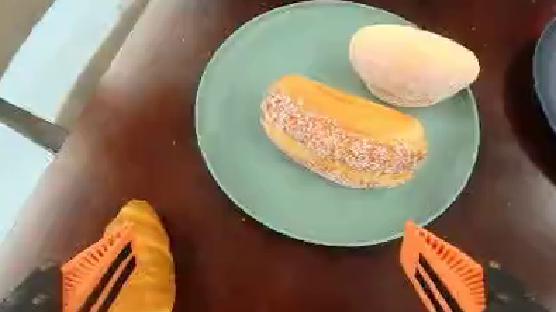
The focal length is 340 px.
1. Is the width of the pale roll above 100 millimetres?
No
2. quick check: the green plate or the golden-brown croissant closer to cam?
The golden-brown croissant
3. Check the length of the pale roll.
109 millimetres
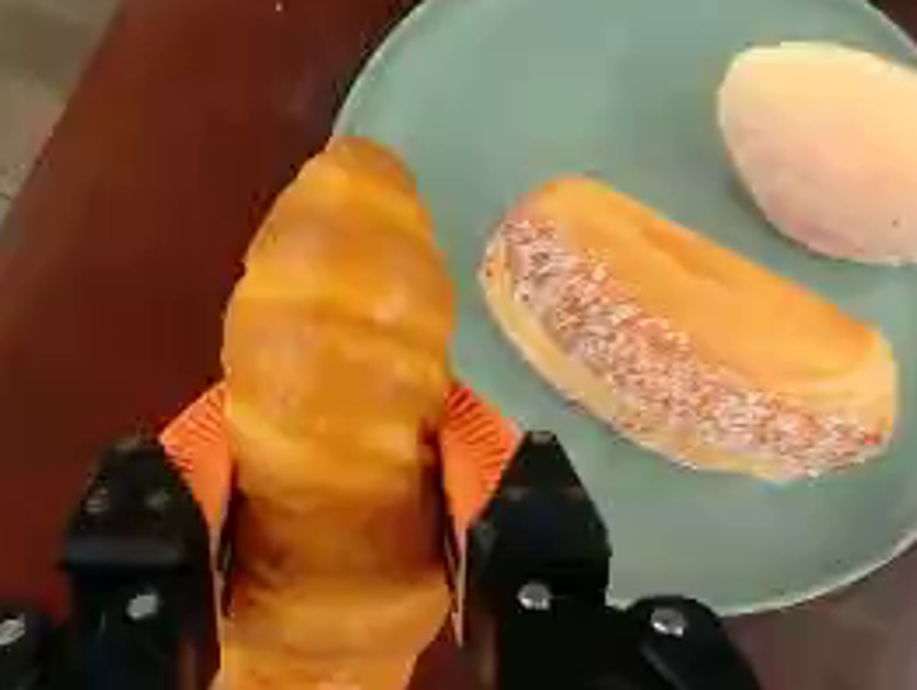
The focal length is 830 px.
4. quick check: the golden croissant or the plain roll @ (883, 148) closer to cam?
The golden croissant
